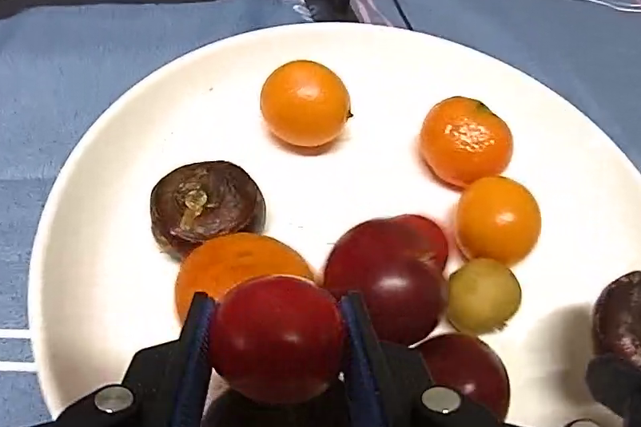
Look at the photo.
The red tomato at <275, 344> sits 10.0 cm from the camera.
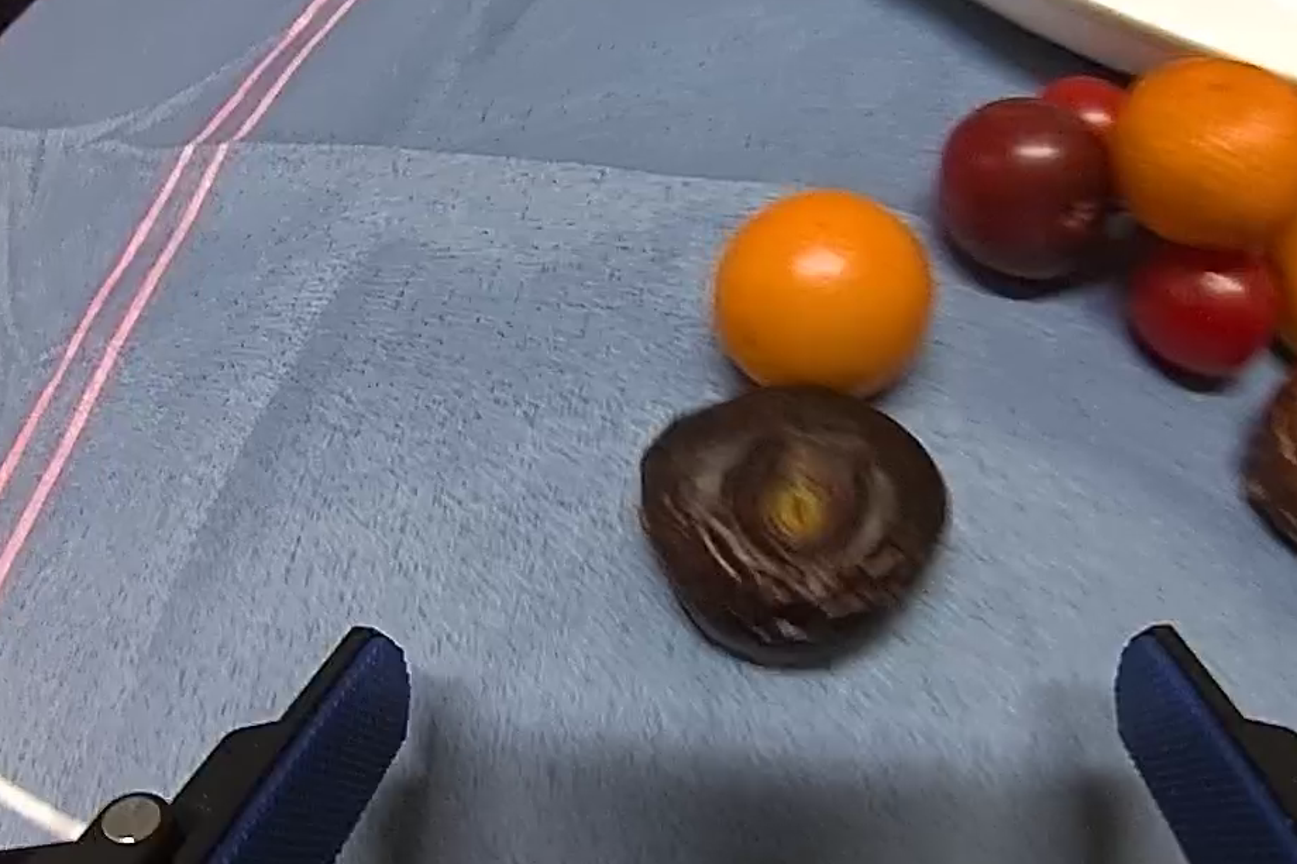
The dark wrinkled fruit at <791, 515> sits 12.5 cm from the camera.
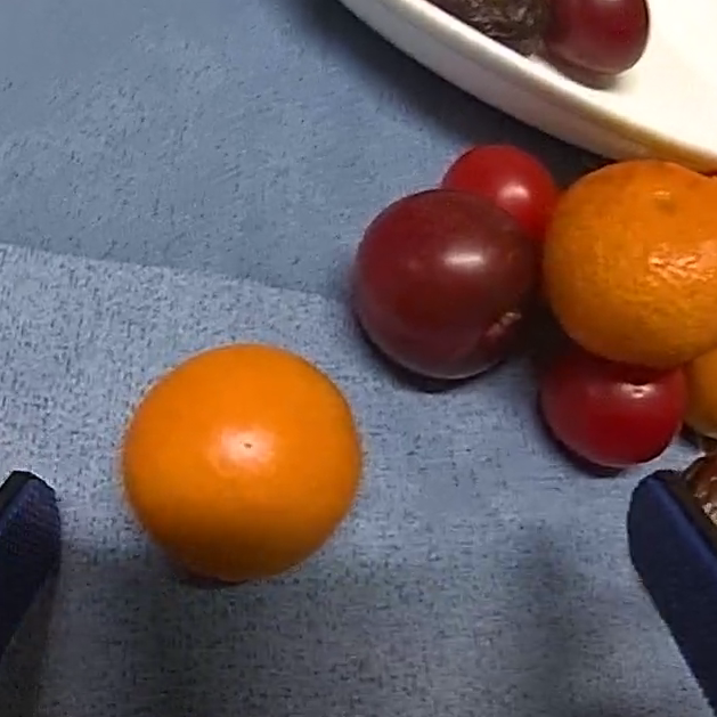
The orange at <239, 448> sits 9.7 cm from the camera.
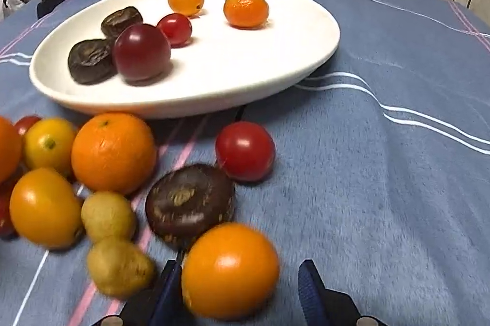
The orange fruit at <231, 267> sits 9.9 cm from the camera.
